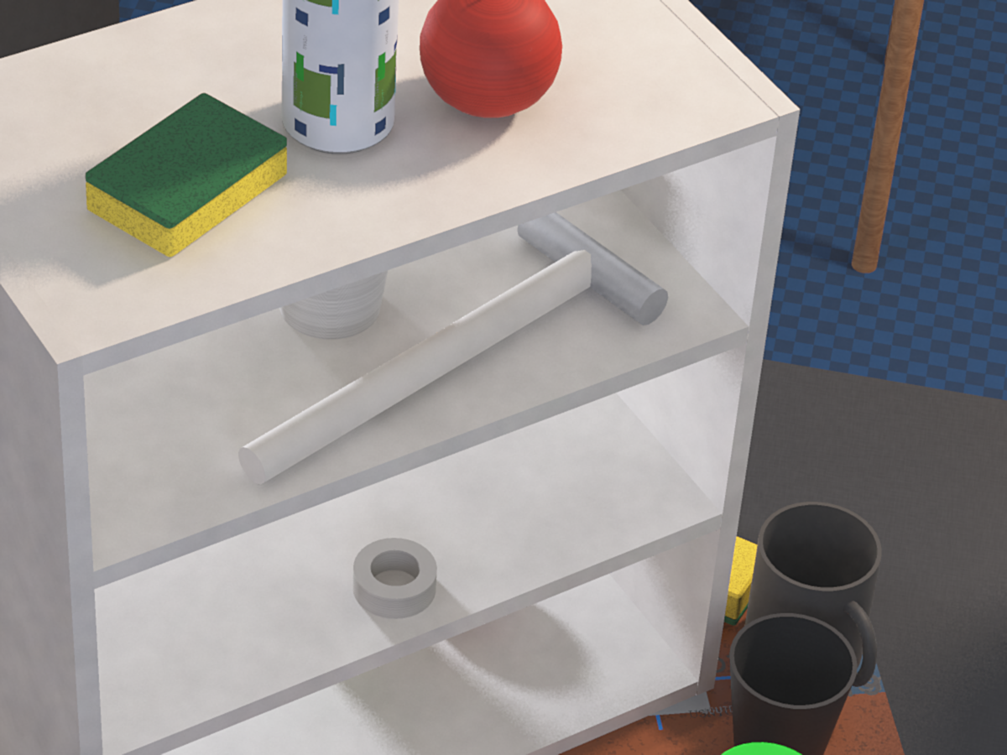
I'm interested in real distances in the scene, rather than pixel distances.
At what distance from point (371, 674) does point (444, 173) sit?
20.13 inches

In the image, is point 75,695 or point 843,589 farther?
point 843,589

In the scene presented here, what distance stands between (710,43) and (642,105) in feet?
0.253

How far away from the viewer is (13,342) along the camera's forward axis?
5.738 feet

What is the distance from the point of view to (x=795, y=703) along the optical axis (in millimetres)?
2205

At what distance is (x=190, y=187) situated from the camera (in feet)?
5.773

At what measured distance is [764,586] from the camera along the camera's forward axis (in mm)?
2203

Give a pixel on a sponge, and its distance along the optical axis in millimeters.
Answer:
(186, 174), 1768 millimeters

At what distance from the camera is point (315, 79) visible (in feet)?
5.879

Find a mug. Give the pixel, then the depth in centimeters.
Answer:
(823, 562), 227.1 centimeters

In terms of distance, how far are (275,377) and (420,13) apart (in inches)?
9.47

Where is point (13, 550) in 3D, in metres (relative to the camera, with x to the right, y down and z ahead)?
(-0.294, 0.104, 1.892)

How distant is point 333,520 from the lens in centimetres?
208.6

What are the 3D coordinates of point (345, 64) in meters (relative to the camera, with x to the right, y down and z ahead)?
(-0.089, -0.177, 1.782)

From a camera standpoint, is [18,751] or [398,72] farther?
[18,751]

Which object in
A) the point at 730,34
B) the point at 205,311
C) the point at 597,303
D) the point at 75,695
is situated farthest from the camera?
the point at 730,34

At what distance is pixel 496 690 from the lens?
2.208 m

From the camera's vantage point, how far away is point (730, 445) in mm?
2068

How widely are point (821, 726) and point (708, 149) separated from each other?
1.524ft
